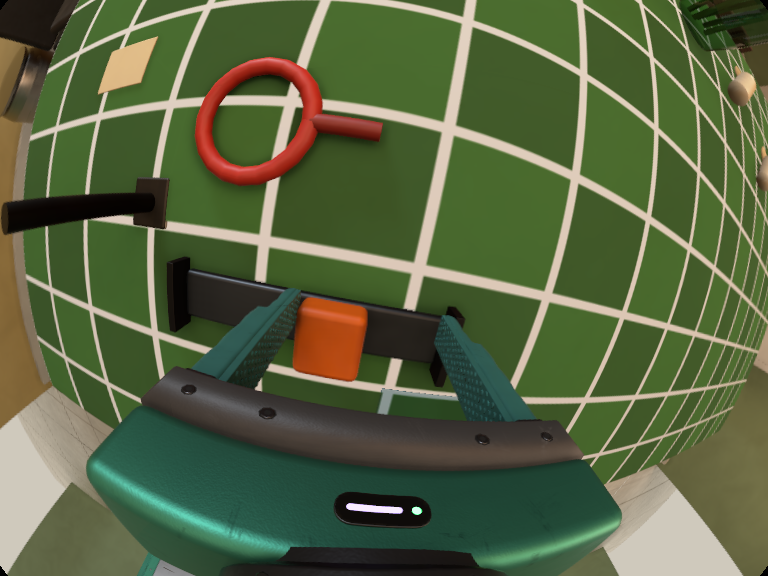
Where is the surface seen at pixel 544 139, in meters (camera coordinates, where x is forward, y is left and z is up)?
(0.205, -0.144, 0.134)

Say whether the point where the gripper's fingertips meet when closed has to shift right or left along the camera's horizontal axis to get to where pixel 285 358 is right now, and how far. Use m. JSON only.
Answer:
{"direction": "left", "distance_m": 0.082}

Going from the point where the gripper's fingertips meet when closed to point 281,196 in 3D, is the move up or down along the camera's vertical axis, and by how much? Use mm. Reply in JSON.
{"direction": "up", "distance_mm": 96}

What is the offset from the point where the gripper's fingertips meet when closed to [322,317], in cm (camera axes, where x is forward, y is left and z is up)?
(-1.8, 3.1, 0.2)

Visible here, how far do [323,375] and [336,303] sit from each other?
55mm

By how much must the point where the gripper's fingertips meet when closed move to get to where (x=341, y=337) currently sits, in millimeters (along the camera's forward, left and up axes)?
(-14, 19, -12)

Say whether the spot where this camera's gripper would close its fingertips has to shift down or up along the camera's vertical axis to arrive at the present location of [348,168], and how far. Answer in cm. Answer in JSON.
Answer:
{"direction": "up", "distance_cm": 11.6}

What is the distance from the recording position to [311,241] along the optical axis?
0.224 m

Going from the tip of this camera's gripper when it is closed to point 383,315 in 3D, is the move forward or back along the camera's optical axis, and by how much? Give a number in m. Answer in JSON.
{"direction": "forward", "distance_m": 0.028}

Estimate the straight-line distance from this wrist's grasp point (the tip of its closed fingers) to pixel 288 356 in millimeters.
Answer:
100

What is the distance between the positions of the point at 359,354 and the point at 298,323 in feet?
0.159

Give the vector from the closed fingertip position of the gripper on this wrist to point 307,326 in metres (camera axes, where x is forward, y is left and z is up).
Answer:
(-0.017, 0.042, -0.005)

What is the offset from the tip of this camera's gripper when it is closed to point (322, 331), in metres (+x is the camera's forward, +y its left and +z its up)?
(-0.015, 0.032, -0.008)

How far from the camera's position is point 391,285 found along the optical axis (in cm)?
23.6

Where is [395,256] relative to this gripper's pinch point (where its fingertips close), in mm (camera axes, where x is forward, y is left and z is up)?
(23, -20, 47)

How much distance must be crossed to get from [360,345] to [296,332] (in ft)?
0.152

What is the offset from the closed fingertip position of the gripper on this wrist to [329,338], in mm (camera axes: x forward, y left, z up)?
(-14, 27, -13)

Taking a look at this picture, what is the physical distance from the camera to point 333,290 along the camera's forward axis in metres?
0.236

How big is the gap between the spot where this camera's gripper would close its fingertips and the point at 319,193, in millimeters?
105

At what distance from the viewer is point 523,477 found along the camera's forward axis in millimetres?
54
